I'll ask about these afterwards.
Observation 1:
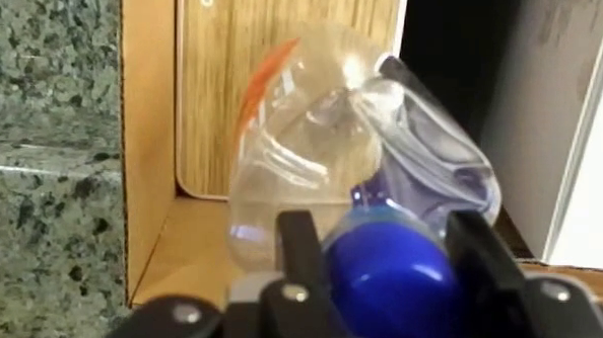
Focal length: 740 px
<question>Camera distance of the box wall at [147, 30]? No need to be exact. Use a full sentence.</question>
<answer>By my estimate, the box wall at [147, 30] is 261 millimetres from the camera.</answer>
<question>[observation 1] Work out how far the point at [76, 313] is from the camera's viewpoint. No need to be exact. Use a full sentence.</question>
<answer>The camera sees the point at [76, 313] at a depth of 426 millimetres.</answer>
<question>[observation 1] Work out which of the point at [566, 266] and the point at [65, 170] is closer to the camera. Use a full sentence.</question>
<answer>In the comparison between the point at [566, 266] and the point at [65, 170], the closer to the camera is the point at [566, 266].</answer>
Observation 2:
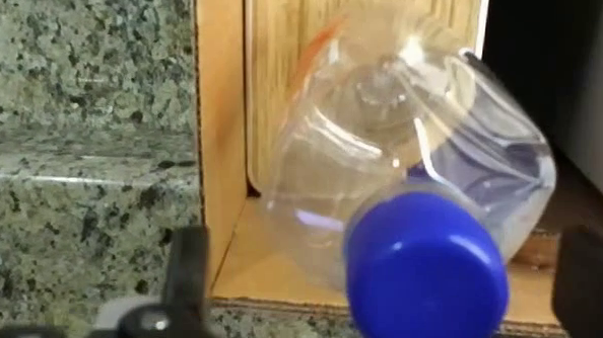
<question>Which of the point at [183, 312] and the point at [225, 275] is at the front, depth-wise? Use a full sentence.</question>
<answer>Weighing the point at [183, 312] against the point at [225, 275] for camera distance, the nearer is the point at [183, 312].</answer>
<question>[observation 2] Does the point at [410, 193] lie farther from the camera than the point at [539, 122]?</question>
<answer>Nope</answer>
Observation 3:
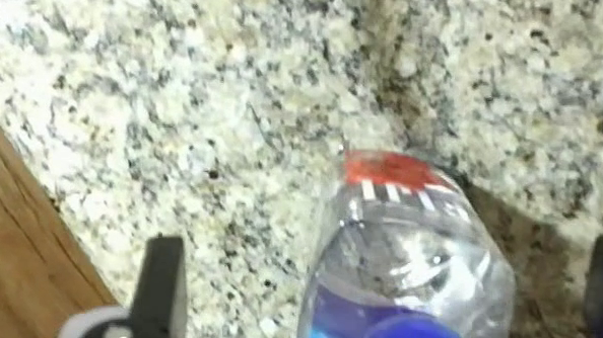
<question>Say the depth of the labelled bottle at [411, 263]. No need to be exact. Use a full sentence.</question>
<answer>The distance between the lens and the labelled bottle at [411, 263] is 224 millimetres.</answer>
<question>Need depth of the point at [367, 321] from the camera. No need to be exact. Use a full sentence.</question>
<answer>The depth of the point at [367, 321] is 215 millimetres.</answer>
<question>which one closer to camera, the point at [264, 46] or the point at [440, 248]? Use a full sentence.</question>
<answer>Between the point at [264, 46] and the point at [440, 248], the one that comes first in depth is the point at [440, 248].</answer>
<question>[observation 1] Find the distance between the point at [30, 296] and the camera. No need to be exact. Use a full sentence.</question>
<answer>The z-distance from the camera to the point at [30, 296] is 422 millimetres.</answer>
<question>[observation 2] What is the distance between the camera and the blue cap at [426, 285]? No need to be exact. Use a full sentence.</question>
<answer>The estimated depth of the blue cap at [426, 285] from the camera is 139 millimetres.</answer>
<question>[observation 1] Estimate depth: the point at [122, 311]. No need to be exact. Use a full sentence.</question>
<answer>The depth of the point at [122, 311] is 425 millimetres.</answer>
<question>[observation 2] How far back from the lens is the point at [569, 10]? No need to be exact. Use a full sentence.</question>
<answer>The distance between the lens and the point at [569, 10] is 366 millimetres.</answer>
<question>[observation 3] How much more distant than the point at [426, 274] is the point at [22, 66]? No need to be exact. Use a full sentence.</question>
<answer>The range offset of the point at [22, 66] beyond the point at [426, 274] is 131 millimetres.</answer>
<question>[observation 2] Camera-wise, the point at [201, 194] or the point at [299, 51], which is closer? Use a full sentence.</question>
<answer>When the point at [201, 194] and the point at [299, 51] are compared by distance to the camera, the closer is the point at [201, 194].</answer>
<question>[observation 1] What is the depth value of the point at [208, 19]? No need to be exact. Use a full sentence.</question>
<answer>The estimated depth of the point at [208, 19] from the camera is 313 millimetres.</answer>
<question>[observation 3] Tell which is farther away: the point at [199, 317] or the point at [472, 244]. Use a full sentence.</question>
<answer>Ranking the point at [199, 317] and the point at [472, 244] by depth, the farther comes out as the point at [199, 317].</answer>
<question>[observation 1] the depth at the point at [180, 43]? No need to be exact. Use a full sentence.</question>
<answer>The z-distance from the camera to the point at [180, 43] is 316 millimetres.</answer>
